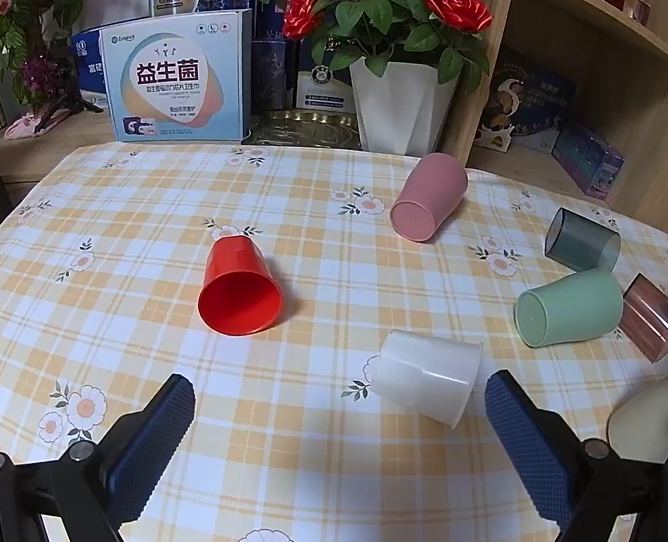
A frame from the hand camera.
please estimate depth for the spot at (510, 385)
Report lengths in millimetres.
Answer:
Roughly 96 millimetres from the viewpoint.
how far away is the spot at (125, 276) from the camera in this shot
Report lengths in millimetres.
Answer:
312 millimetres, roughly.
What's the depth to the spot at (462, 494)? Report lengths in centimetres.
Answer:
Estimated at 20.3 centimetres.
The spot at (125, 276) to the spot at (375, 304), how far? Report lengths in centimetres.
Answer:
Best guess: 24.4 centimetres.
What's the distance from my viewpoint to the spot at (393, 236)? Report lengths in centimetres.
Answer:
Close to 39.6 centimetres.
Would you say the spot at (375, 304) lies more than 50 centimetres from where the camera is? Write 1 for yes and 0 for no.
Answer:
0
